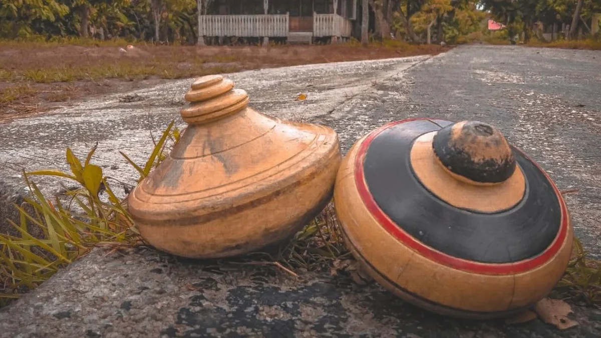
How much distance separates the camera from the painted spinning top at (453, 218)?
about 325 millimetres

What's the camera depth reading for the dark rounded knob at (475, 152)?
about 329 millimetres

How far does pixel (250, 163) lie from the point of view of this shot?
about 363 millimetres

